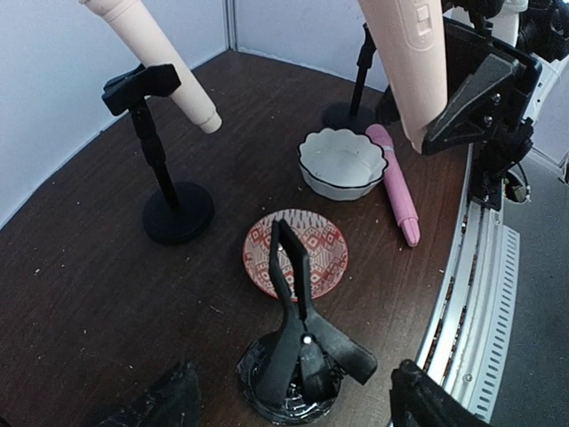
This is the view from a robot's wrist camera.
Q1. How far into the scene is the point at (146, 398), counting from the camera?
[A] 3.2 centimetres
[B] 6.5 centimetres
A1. [B]

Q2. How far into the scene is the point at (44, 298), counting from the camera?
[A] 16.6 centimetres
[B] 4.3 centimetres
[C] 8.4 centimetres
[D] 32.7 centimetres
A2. [D]

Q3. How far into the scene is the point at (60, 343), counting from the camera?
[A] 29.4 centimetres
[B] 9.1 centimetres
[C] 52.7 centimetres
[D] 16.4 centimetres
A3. [A]

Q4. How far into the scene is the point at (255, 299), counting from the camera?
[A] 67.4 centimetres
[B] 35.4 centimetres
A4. [B]

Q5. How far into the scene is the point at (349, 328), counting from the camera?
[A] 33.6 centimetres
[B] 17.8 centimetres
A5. [A]

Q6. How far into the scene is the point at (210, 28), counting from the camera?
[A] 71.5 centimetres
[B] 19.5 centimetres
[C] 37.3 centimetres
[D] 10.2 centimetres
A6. [A]

